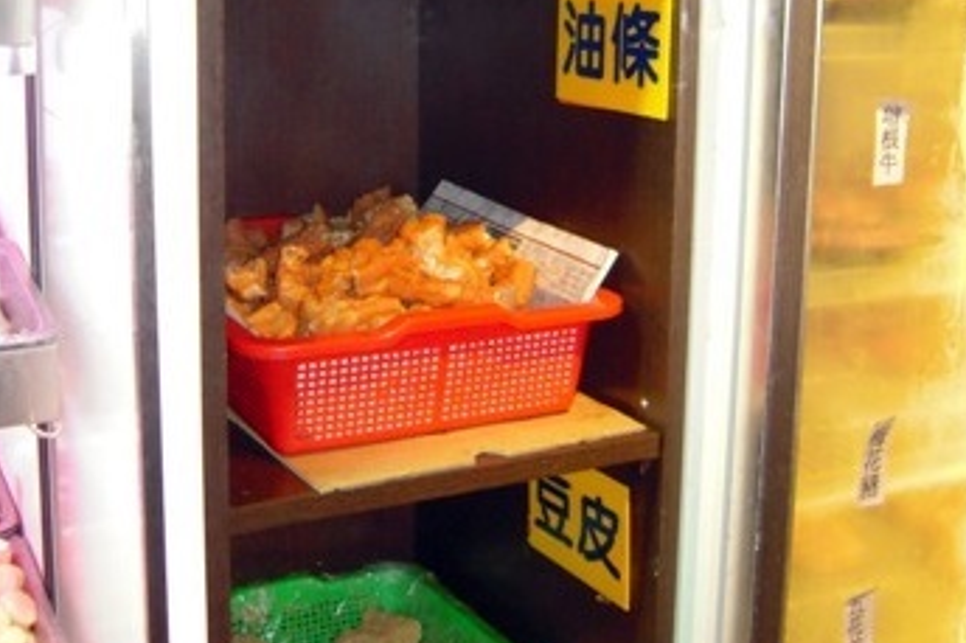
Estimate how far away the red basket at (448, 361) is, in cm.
115.3
